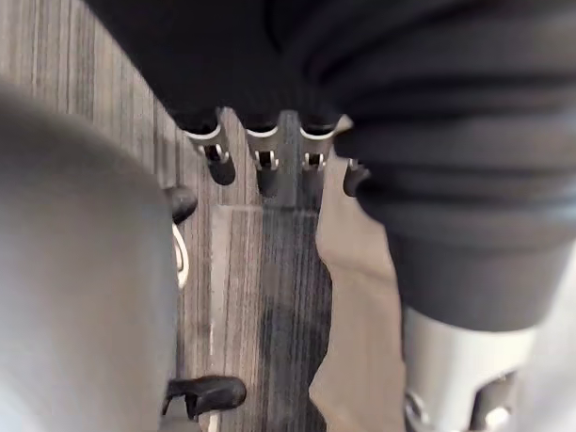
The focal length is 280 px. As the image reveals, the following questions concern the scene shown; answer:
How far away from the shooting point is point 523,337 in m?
0.048

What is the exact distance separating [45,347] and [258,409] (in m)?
0.728

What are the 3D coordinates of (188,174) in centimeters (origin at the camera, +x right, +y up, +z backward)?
(-20.8, 8.6, -61.2)

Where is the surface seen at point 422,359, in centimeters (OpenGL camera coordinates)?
(3.0, -3.2, -6.1)

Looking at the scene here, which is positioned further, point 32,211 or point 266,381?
point 266,381

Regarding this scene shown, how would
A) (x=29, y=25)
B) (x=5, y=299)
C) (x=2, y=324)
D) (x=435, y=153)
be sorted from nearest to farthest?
(x=435, y=153) → (x=2, y=324) → (x=5, y=299) → (x=29, y=25)

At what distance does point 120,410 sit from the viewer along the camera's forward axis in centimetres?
11.4

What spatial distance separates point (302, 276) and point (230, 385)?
276mm

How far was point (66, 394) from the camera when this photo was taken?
0.071 metres

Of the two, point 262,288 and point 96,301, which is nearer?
point 96,301

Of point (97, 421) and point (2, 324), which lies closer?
point (2, 324)

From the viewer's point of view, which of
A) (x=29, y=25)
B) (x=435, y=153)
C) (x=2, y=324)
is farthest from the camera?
(x=29, y=25)

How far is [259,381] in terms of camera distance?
66.2cm

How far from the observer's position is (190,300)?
2.051 ft

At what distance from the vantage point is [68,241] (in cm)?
11.1

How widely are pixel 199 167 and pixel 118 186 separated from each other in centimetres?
49.8

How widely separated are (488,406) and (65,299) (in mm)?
132

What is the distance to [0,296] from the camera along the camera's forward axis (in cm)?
9.2

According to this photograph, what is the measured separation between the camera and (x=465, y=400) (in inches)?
2.40

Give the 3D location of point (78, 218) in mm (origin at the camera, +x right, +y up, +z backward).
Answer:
(-82, -1, -116)

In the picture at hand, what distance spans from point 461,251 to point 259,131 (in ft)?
0.352

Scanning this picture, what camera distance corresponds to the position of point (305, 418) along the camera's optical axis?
68.4 cm

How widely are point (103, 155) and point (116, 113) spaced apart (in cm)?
53.0
